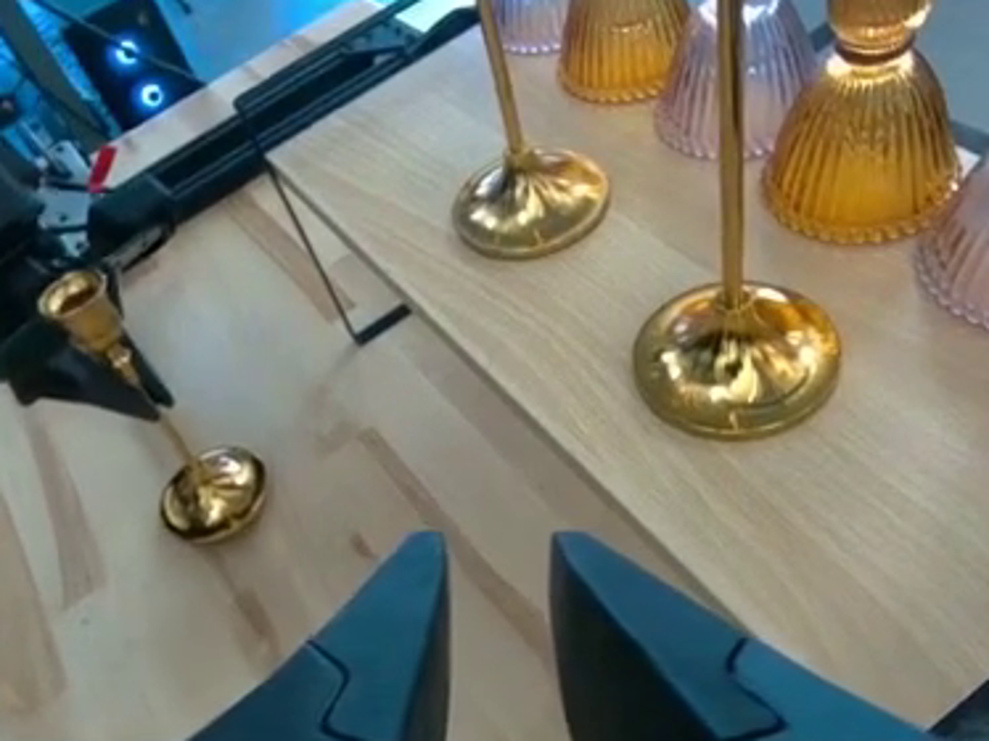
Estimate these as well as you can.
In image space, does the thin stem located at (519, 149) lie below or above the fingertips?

Above

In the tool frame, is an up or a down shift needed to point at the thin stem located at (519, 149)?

up

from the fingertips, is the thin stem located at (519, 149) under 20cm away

Nope

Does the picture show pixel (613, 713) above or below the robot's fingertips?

Below

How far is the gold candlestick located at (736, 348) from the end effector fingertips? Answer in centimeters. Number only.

19.5

